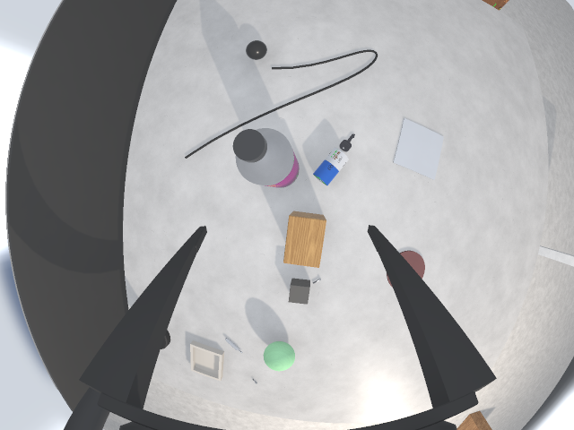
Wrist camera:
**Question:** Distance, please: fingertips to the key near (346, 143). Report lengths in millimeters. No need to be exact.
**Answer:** 303 millimeters

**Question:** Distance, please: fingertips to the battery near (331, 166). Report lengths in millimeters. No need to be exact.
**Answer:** 253 millimeters

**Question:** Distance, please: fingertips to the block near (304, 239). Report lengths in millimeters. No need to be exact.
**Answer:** 191 millimeters

